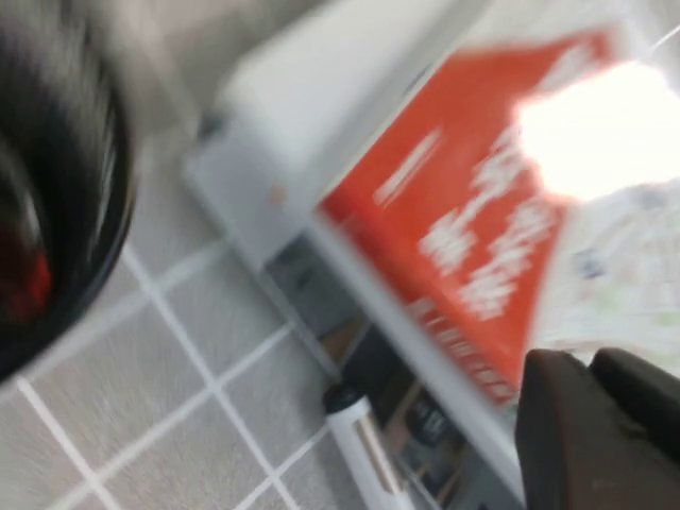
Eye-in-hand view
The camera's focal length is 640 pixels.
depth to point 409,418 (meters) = 0.264
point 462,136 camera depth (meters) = 0.225
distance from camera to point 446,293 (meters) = 0.215
